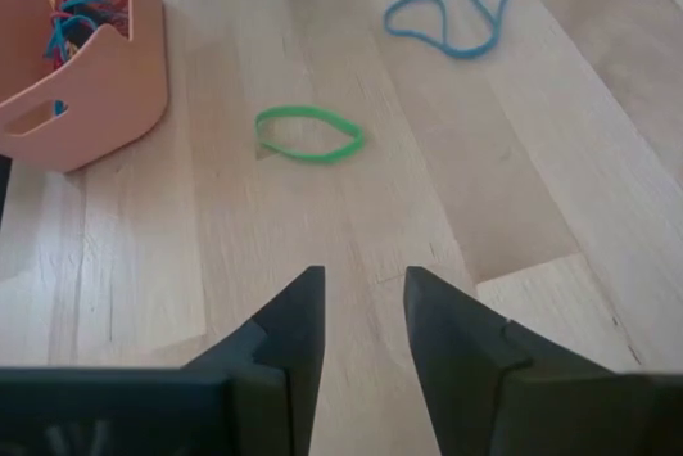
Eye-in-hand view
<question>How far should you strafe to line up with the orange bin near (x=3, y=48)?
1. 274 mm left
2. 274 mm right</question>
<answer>1</answer>
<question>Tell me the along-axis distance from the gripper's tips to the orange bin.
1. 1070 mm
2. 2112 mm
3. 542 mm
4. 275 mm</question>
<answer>4</answer>
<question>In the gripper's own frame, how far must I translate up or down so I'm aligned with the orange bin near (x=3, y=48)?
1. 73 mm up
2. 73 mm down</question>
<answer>1</answer>
